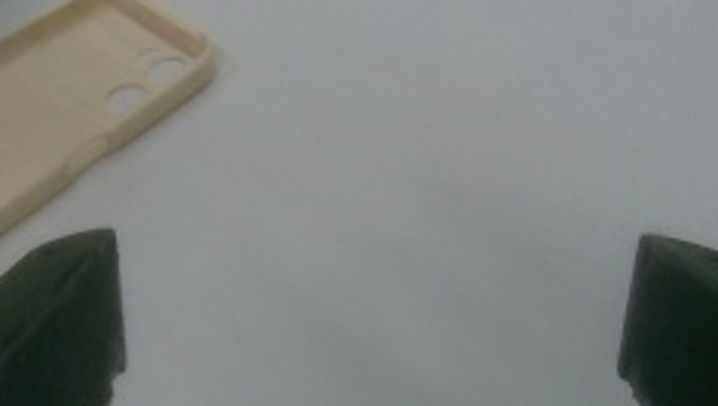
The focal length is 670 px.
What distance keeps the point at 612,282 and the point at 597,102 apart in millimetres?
80

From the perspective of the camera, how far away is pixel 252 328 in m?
0.204

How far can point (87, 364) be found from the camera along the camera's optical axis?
0.082m

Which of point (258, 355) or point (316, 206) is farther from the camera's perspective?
point (316, 206)

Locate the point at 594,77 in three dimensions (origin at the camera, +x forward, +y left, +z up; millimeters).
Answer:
(271, -92, 49)

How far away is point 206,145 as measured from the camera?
249 millimetres

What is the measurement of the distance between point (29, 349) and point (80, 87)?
224 millimetres

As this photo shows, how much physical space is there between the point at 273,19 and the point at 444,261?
0.462 ft

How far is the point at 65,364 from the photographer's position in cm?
7.6

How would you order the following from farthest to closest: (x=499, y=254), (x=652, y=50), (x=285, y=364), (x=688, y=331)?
(x=652, y=50), (x=499, y=254), (x=285, y=364), (x=688, y=331)

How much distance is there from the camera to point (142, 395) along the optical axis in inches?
7.50

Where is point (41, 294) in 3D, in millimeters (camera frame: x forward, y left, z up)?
(75, 37, -11)

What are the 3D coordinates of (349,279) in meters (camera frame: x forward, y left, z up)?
(0.215, 0.003, -0.025)

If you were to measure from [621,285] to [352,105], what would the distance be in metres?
0.117

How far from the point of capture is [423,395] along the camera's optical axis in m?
0.192

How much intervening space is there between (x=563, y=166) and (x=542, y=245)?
37 mm

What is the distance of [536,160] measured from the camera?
0.245 m

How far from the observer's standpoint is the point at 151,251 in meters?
0.221

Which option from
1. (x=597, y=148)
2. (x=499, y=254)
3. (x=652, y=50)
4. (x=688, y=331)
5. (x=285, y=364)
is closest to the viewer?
(x=688, y=331)

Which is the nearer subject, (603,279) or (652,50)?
(603,279)

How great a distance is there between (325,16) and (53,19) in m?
0.121

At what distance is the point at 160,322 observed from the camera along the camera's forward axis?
0.205 m

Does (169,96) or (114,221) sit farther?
(169,96)
